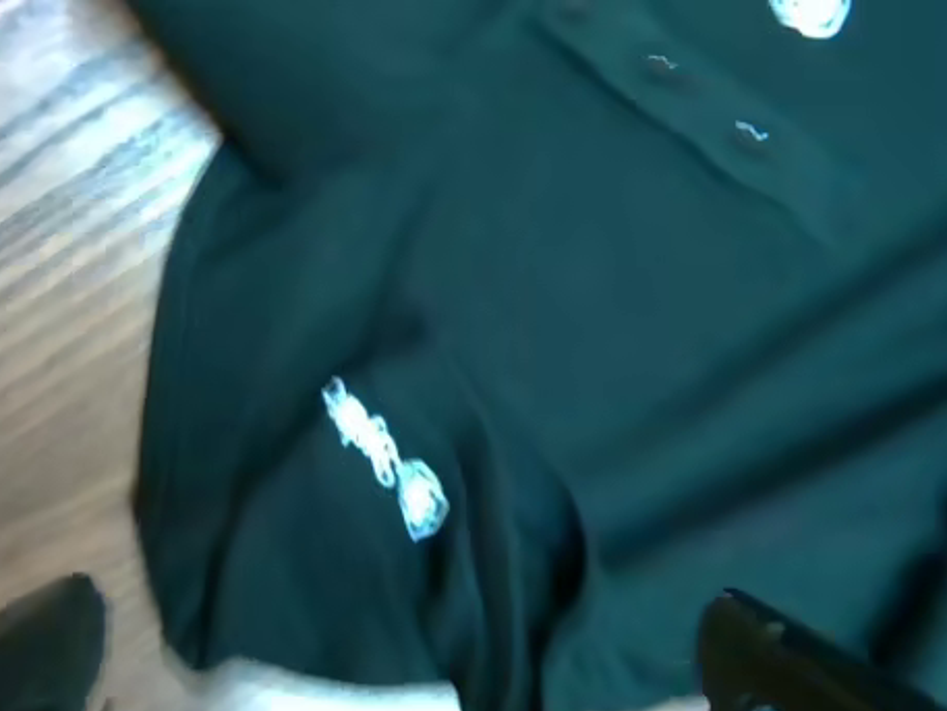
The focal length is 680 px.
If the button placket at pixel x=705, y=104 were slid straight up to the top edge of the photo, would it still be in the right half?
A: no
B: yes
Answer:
B
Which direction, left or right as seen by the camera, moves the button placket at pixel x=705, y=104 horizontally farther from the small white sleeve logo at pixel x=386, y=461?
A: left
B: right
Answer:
B
